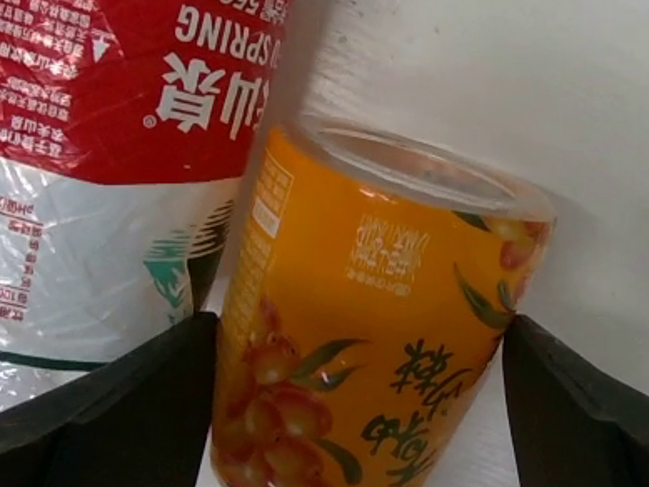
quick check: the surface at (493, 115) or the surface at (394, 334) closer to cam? Looks like the surface at (394, 334).
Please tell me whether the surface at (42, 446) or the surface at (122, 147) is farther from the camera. The surface at (122, 147) is more distant.
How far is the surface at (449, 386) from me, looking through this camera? The surface at (449, 386) sits about 122 mm away.
